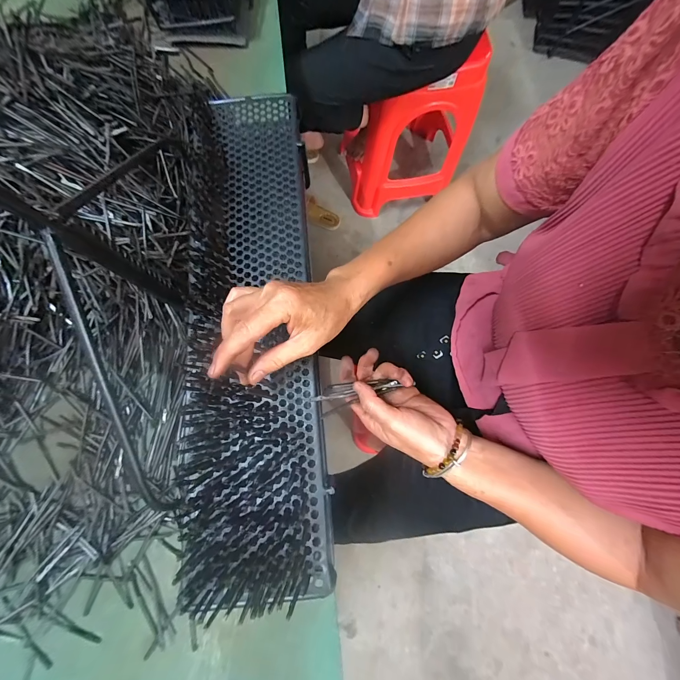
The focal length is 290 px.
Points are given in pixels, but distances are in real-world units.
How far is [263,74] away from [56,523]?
2.604 feet

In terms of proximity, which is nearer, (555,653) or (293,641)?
(293,641)

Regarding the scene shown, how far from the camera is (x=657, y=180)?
0.551 feet

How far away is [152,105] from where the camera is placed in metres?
0.446

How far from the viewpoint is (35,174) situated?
0.335 meters

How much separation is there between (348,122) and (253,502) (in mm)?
934

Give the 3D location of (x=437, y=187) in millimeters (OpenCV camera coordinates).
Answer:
(359, -564, 1055)

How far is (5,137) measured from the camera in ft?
1.065

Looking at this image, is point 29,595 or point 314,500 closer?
point 314,500

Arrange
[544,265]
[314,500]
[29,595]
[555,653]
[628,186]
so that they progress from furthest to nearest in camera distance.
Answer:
[555,653] → [29,595] → [314,500] → [544,265] → [628,186]

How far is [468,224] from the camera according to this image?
315 millimetres

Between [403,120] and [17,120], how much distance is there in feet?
2.809

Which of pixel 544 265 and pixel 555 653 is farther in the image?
pixel 555 653

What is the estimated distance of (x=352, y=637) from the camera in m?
0.832

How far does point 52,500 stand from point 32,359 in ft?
0.590

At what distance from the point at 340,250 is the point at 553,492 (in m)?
1.053

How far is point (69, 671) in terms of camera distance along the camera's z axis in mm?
317

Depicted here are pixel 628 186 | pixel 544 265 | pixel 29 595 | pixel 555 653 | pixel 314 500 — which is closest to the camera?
pixel 628 186

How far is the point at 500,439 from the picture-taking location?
36.6 centimetres

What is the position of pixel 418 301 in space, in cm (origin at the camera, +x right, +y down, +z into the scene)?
(12.9, -6.3, 46.9)

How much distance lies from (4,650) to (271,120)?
0.713 metres

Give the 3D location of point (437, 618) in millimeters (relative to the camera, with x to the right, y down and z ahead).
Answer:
(293, 836, 860)

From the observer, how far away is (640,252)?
0.614ft
